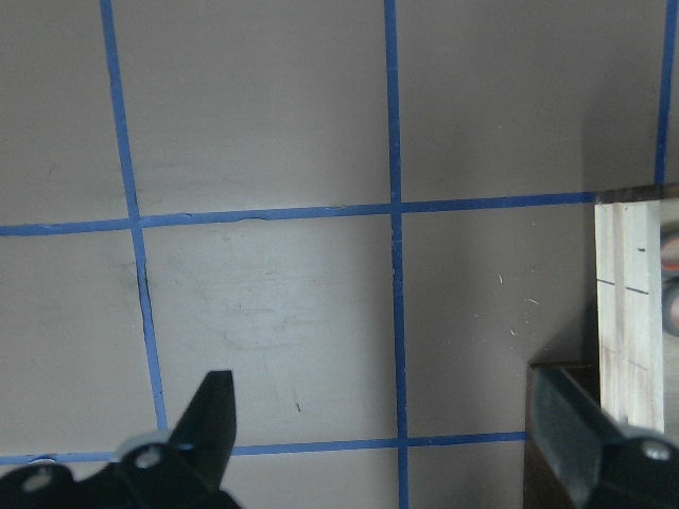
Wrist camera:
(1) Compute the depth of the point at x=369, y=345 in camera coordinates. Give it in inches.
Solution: About 18.7in
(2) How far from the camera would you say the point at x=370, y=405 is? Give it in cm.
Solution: About 48.7cm
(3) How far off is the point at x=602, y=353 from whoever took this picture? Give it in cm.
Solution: About 41.8cm
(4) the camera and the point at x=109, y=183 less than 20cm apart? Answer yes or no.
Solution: No
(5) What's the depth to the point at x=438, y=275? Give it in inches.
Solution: About 18.2in
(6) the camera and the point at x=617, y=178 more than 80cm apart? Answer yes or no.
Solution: No
